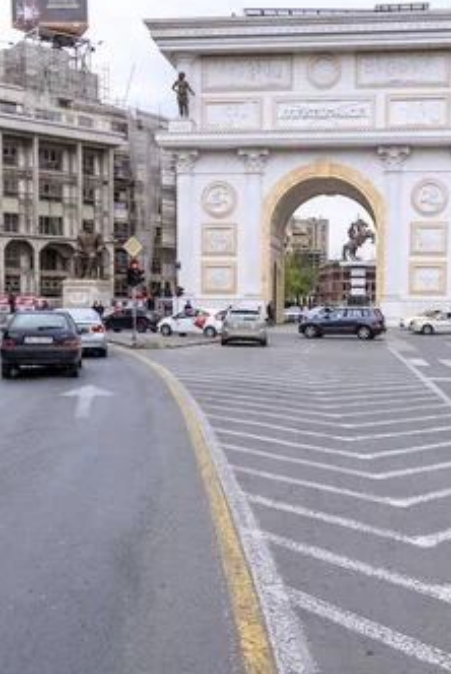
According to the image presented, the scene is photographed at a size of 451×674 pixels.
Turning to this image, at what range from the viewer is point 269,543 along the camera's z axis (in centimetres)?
523

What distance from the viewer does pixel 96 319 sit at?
80.2 ft

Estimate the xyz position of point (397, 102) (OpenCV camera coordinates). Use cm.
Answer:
(996, -1358, 4619)

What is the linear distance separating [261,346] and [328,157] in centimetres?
2158

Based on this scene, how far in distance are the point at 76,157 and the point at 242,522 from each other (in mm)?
69711

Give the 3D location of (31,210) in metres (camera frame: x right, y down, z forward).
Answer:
(-16.26, -10.69, 69.72)

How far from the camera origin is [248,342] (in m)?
30.9

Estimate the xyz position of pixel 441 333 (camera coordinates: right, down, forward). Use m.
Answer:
(11.51, -0.16, 41.92)

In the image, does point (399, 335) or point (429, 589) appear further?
point (399, 335)

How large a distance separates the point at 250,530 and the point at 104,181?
71.3 m

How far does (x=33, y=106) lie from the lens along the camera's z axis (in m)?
71.2

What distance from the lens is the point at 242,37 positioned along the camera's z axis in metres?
46.8

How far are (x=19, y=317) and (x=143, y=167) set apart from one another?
6322 cm

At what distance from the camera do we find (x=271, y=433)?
954 cm

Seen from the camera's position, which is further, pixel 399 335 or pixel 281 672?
pixel 399 335

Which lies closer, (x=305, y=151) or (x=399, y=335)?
(x=399, y=335)

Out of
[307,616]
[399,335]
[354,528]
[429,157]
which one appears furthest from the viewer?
[429,157]

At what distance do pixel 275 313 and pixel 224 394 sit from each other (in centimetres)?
3666

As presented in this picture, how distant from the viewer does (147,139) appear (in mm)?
77961

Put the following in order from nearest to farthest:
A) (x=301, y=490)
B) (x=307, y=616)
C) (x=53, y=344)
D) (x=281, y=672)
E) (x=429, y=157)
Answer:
(x=281, y=672) < (x=307, y=616) < (x=301, y=490) < (x=53, y=344) < (x=429, y=157)

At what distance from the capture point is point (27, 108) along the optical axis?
70805 millimetres

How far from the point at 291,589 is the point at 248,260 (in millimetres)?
43818

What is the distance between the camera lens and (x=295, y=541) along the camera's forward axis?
17.3 feet
